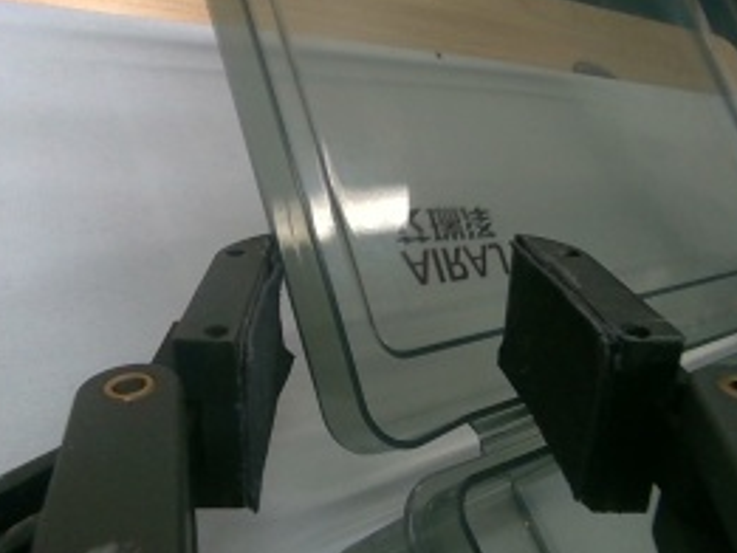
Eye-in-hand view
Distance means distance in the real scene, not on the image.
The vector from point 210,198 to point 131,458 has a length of 91 mm.
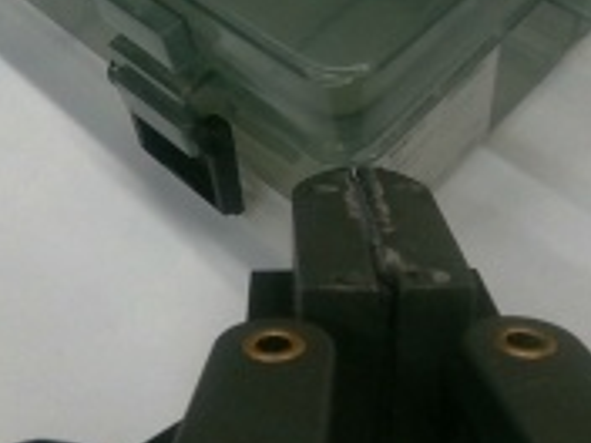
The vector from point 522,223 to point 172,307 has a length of 67 mm.
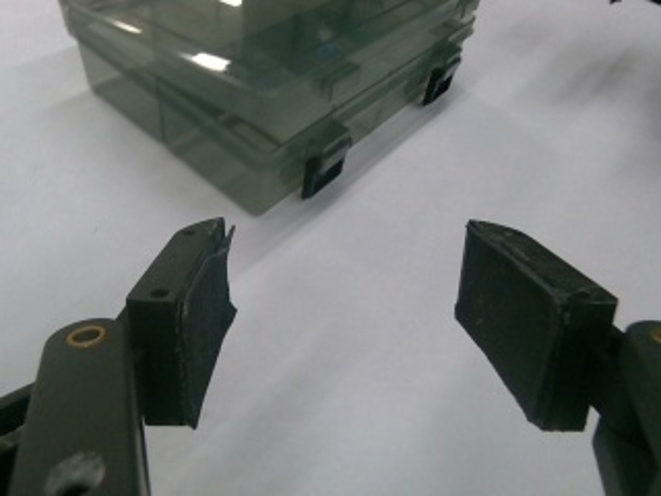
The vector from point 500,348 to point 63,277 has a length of 157 mm.
